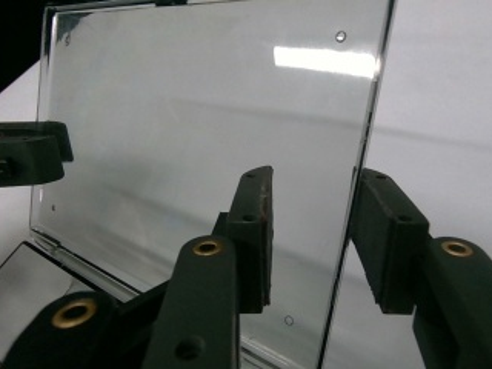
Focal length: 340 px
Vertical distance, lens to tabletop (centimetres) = 16.1
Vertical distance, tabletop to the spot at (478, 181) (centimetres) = 0.0
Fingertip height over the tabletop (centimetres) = 6.8
